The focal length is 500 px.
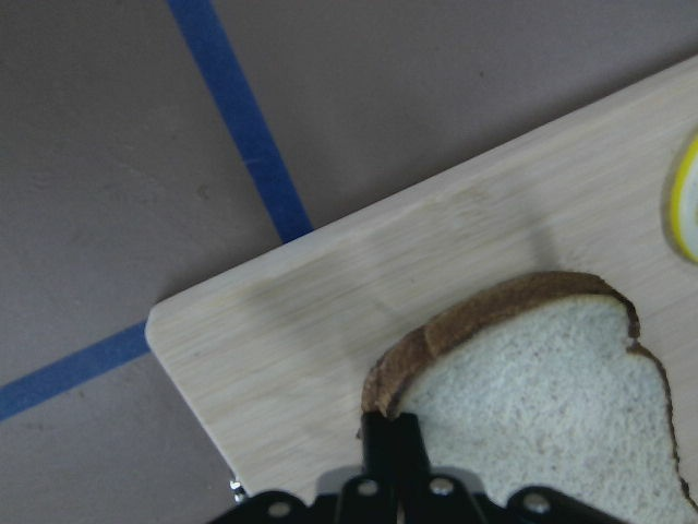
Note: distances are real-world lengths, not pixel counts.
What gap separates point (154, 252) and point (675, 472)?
0.624 ft

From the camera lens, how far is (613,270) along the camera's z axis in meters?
0.16

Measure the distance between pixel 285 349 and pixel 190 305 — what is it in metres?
0.03

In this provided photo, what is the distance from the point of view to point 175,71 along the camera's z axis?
0.13 metres

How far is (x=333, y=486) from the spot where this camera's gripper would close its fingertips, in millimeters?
23

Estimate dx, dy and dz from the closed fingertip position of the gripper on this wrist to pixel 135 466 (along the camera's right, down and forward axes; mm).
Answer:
(-83, 8, 5)

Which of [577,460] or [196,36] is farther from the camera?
[577,460]

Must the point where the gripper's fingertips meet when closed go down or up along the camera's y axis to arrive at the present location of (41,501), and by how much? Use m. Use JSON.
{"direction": "down", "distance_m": 0.018}

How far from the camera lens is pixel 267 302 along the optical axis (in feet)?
0.46

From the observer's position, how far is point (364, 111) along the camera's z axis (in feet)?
0.47

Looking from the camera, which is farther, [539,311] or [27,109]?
[539,311]

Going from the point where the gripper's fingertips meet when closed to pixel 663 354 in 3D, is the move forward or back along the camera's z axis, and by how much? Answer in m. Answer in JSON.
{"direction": "forward", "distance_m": 0.021}

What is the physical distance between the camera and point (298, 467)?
0.529ft

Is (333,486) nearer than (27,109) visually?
No

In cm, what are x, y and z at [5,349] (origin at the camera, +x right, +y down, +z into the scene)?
(-9.9, 2.6, 14.2)

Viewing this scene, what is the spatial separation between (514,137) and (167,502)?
0.547 ft

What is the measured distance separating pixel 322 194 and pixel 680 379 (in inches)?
5.96

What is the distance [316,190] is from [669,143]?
107 millimetres

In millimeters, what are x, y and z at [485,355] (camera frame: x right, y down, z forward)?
(38, 28, 148)

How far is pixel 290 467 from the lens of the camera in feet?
0.53

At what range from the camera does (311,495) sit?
16.6 cm

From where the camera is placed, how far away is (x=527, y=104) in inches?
5.99

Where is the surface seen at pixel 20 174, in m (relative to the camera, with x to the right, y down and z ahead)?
(-0.086, -0.022, 0.128)

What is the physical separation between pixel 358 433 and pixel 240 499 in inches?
2.04

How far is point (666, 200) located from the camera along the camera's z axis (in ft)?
0.52
